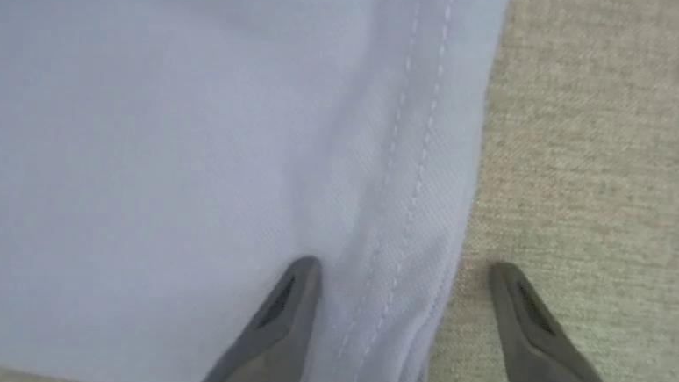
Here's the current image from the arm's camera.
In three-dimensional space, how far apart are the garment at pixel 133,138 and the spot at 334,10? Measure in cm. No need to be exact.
The spot at 334,10 lies at a distance from the garment at pixel 133,138 of about 5 centimeters.

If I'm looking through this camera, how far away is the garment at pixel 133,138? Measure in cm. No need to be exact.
In camera coordinates, the garment at pixel 133,138 has a depth of 10 centimeters.

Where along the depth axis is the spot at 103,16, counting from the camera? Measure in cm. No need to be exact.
The z-distance from the camera to the spot at 103,16 is 10 centimeters.

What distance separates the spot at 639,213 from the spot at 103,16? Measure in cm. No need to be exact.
The segment joining the spot at 639,213 and the spot at 103,16 has a length of 12 centimeters.

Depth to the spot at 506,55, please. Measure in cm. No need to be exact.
The range from the camera to the spot at 506,55 is 9 centimeters.

